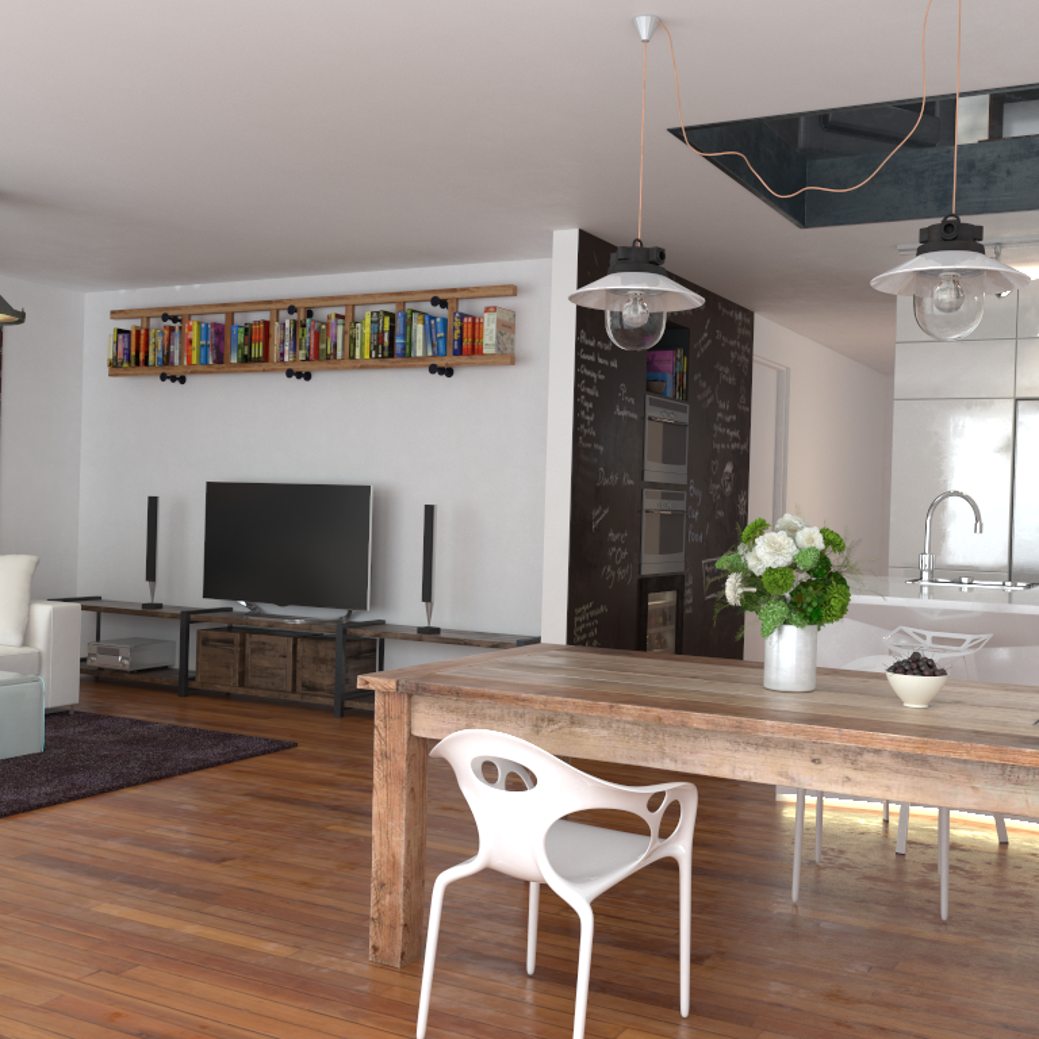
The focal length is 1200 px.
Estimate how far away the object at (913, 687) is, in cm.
282.8
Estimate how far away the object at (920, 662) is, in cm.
282.8
